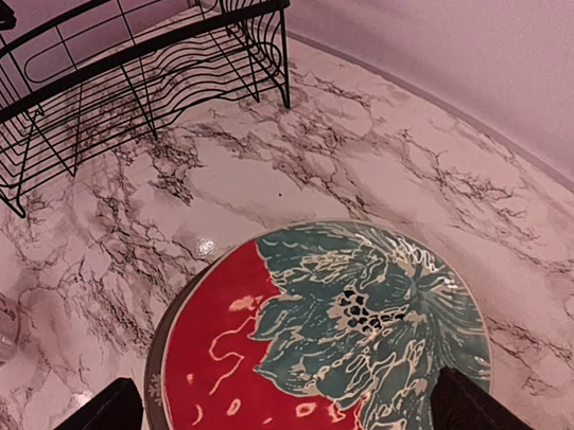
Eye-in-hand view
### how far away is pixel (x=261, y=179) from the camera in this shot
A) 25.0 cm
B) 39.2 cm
B

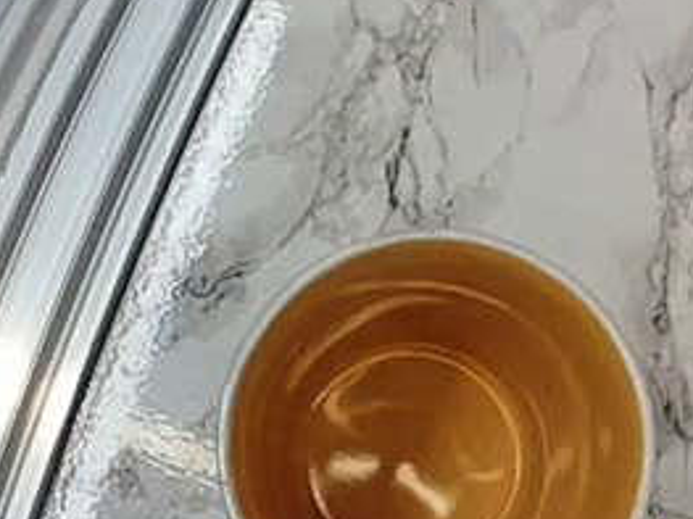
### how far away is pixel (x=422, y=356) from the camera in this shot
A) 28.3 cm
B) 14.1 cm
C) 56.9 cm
A

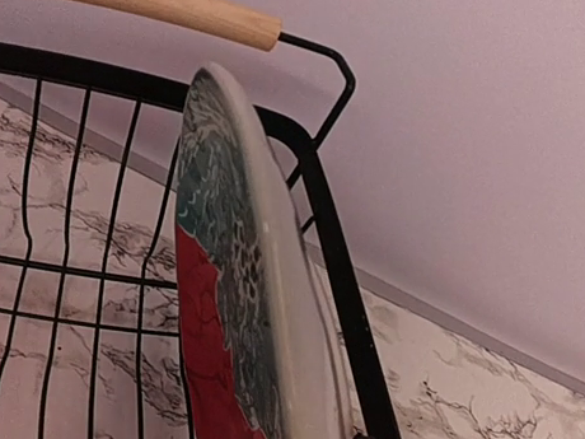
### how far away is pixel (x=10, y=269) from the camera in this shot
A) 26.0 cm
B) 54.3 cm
A

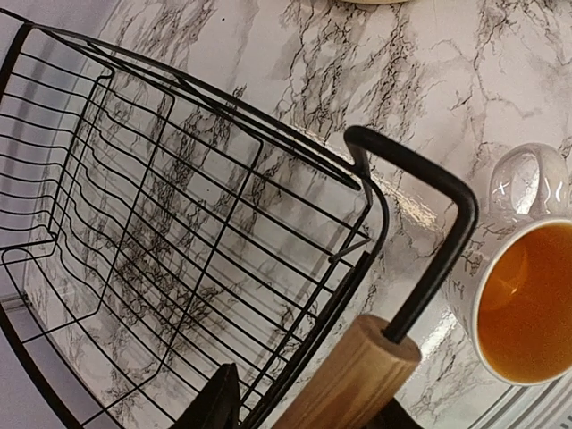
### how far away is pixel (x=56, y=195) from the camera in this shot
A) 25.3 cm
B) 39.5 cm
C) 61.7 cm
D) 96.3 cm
B

